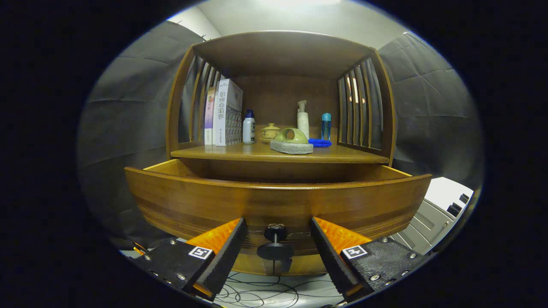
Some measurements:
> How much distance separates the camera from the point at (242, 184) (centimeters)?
About 13.7 centimeters.
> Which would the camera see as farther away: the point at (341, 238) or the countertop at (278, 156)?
The countertop at (278, 156).
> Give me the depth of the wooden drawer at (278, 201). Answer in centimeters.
About 13.7 centimeters.
